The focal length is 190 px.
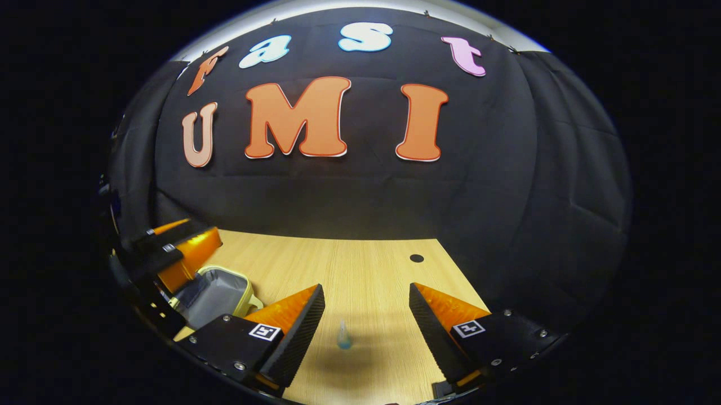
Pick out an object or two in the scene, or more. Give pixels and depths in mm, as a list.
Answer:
- suitcase (217,287): 355 mm

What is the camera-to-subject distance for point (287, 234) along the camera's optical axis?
667 millimetres

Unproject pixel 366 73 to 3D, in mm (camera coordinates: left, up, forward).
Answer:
(-16, 447, 390)

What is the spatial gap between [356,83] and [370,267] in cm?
63.9

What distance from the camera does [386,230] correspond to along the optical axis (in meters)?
0.661

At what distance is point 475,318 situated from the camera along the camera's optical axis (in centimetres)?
7.2

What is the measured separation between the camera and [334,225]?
64.6 centimetres

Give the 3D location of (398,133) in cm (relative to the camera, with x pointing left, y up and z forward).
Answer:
(-11.2, 24.9, 48.8)

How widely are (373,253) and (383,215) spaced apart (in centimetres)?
15.9

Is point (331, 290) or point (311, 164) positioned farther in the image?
point (311, 164)

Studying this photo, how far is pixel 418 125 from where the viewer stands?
474 millimetres

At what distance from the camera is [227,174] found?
529 millimetres

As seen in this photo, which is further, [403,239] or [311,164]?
[403,239]

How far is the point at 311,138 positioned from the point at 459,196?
0.551 meters

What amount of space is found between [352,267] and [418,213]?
0.313m

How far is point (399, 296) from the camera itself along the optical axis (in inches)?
16.64

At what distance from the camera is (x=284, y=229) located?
0.655 metres

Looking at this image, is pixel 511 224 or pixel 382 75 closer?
pixel 382 75
